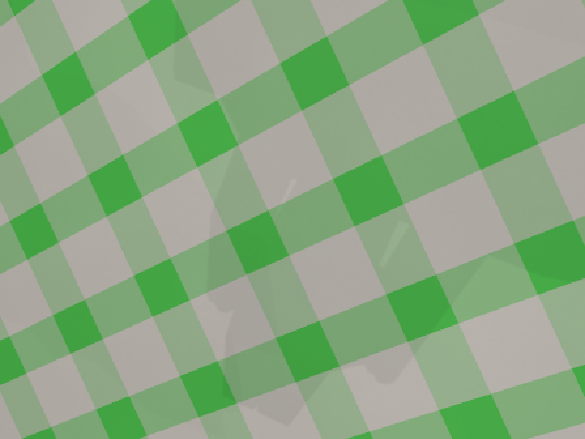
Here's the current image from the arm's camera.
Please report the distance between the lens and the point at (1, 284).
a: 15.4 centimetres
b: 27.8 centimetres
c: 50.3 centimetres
a
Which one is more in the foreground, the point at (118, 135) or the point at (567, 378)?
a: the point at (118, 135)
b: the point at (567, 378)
b
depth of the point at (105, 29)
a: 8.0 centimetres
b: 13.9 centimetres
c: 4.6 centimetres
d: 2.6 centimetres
b
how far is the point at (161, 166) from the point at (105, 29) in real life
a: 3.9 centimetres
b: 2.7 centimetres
a
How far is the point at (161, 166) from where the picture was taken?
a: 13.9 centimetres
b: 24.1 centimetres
a
